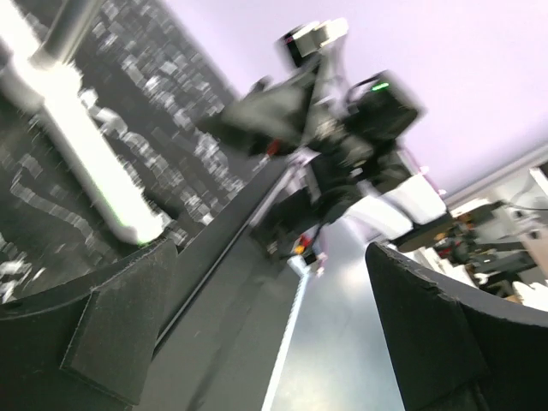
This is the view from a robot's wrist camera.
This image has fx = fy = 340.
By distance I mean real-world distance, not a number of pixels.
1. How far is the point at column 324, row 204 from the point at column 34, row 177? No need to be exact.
That's roughly 34 cm.
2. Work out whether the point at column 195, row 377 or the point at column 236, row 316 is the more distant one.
The point at column 236, row 316 sits farther back.
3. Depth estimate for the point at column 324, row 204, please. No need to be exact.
Depth: 48 cm.
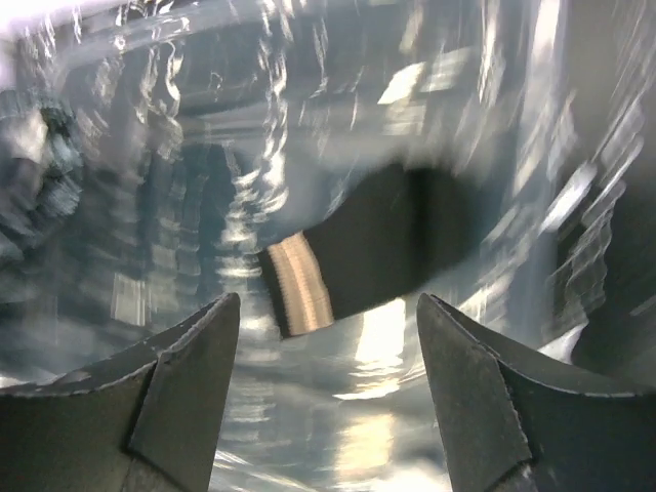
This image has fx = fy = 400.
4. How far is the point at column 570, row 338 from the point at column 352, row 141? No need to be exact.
That's roughly 20 cm.
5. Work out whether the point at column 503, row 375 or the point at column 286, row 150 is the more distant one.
The point at column 286, row 150 sits farther back.
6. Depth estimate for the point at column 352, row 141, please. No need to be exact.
Depth: 31 cm.
